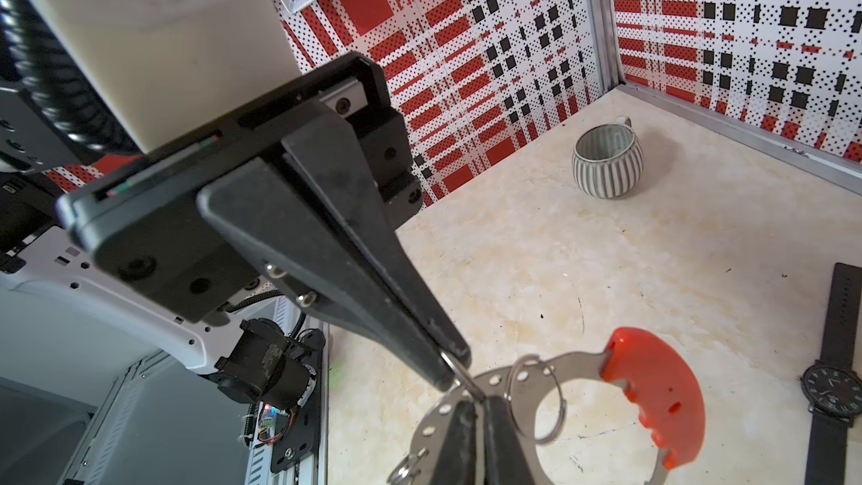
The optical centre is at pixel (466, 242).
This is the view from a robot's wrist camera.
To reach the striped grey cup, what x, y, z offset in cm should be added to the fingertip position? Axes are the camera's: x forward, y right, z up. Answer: (37.3, 18.5, 14.8)
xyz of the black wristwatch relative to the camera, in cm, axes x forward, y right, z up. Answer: (28.2, 30.5, -12.4)
